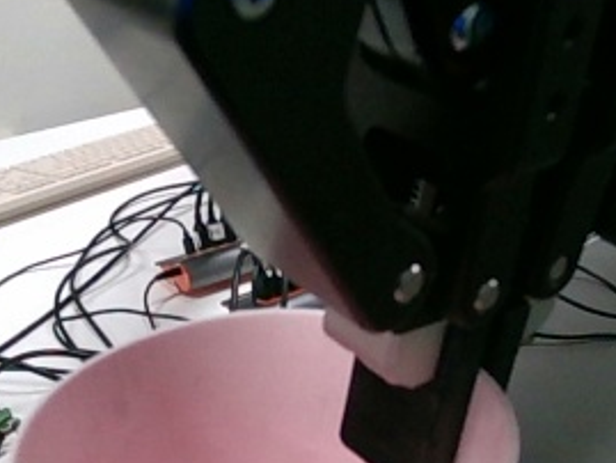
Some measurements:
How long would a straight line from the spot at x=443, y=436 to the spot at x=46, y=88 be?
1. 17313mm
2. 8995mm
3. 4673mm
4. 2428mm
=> 4. 2428mm
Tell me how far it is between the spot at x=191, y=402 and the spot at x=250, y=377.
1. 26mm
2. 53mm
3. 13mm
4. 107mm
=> 3. 13mm
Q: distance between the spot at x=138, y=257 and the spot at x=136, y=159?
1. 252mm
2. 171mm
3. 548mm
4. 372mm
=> 1. 252mm
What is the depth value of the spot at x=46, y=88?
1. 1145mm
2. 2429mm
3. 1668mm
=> 2. 2429mm
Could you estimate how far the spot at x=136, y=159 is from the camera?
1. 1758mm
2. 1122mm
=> 2. 1122mm
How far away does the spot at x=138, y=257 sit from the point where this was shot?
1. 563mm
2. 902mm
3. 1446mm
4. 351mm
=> 2. 902mm
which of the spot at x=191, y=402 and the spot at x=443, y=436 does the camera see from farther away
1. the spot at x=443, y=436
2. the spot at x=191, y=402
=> 2. the spot at x=191, y=402
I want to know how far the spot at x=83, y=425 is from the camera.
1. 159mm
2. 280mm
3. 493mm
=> 1. 159mm
